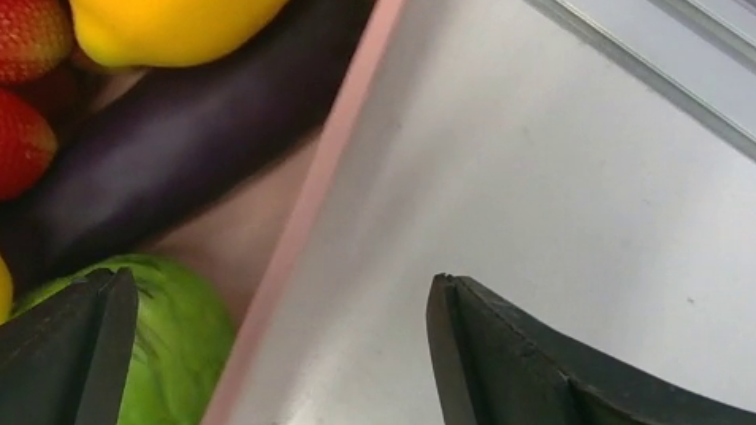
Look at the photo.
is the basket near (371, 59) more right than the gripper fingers Yes
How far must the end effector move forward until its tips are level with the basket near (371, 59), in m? About 0.059 meters, forward only.
